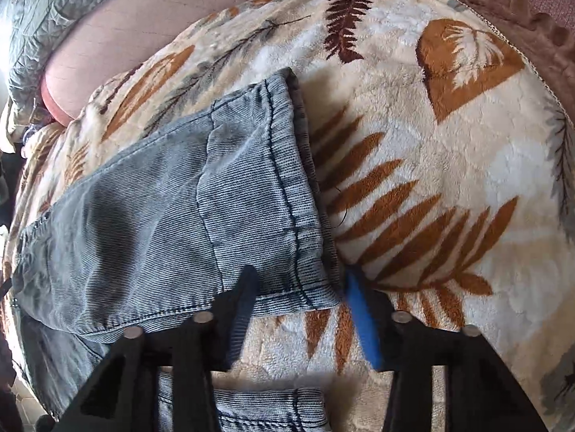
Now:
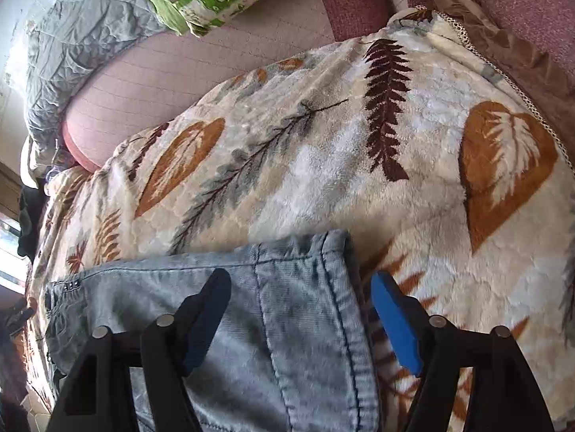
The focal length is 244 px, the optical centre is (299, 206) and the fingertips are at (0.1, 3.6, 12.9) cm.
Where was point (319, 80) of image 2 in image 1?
[285, 5]
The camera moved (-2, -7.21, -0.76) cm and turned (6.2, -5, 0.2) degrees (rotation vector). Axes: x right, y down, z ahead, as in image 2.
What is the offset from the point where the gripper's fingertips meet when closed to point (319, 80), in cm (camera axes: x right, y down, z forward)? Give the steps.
In image 1: (285, 5)
Lens distortion: too large to triangulate
Estimated depth ~ 25.4 cm
Right of the camera ~ 2.4 cm
Down from the camera ~ -14.6 cm
Offset = (right, down, depth) - fingertips = (2.4, -14.6, 25.4) - (0.1, 3.6, 12.9) = (2.3, -18.2, 12.5) cm
If I closed now, would that point be between the fingertips? no
